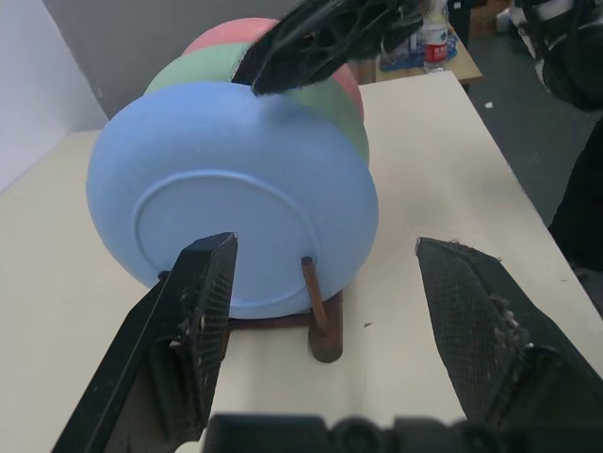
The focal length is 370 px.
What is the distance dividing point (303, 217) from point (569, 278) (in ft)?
0.747

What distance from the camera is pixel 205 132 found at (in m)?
0.168

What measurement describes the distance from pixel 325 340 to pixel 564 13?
0.947 feet

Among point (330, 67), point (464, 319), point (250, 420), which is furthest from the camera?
point (330, 67)

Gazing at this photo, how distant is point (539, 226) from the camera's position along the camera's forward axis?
0.329 m

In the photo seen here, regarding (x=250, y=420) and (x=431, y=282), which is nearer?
(x=250, y=420)

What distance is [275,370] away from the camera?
27.3 cm

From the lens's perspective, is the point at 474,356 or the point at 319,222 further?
the point at 319,222

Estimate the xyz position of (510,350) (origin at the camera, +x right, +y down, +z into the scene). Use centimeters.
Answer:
(3.5, 2.1, 6.2)

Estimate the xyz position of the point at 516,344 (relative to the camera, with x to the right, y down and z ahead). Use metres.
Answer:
(0.036, 0.020, 0.061)

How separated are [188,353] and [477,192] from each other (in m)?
0.371

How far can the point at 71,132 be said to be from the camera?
2.456 feet

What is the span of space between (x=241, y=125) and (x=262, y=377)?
18.7cm

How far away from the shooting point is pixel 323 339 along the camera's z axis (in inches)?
10.52

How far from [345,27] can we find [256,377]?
9.17 inches

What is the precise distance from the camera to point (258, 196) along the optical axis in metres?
0.183

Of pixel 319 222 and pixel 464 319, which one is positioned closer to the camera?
pixel 464 319

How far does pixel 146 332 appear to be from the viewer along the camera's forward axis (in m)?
0.062

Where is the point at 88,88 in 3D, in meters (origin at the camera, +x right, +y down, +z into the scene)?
(-0.451, -0.295, 0.779)

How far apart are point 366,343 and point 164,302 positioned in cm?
23.0

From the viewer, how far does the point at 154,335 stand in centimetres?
6.1

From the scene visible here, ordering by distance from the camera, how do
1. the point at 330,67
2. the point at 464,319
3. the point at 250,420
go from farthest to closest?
1. the point at 330,67
2. the point at 464,319
3. the point at 250,420

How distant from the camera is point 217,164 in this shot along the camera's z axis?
0.174 m
